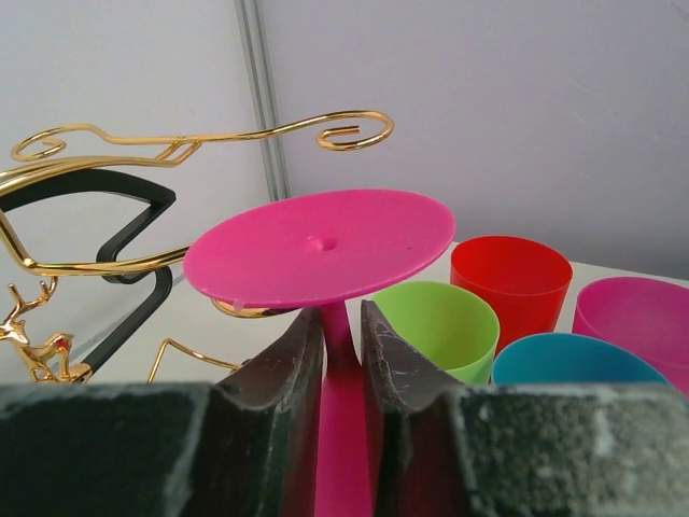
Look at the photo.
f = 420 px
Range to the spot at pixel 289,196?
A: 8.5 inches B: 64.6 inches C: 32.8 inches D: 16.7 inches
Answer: C
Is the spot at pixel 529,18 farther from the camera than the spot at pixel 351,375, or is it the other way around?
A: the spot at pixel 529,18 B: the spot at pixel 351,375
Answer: A
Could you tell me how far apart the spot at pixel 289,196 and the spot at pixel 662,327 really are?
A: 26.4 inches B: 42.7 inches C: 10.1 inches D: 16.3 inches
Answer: A
